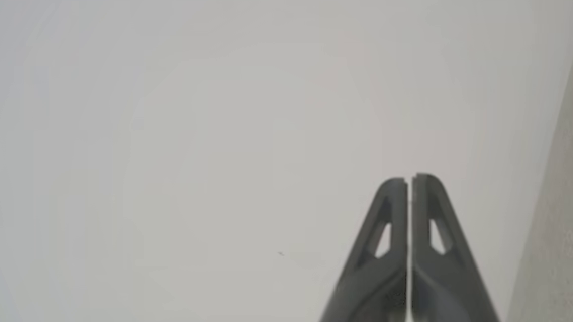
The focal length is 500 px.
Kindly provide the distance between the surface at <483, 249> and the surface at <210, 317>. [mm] roughly 465 mm
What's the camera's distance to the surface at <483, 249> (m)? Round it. roughly 0.74 m
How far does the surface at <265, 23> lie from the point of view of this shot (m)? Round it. roughly 0.62 m
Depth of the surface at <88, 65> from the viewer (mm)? roughly 692 mm
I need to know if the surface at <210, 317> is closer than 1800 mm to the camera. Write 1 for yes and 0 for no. 1
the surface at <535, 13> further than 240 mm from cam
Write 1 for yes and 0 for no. 1
